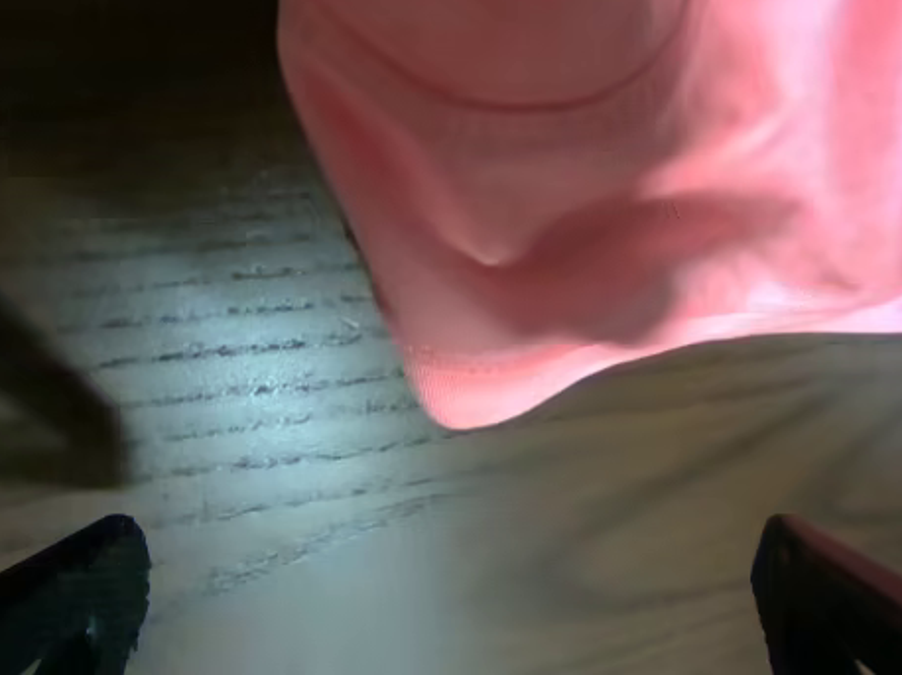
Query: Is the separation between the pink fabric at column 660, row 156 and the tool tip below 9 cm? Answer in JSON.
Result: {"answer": true}
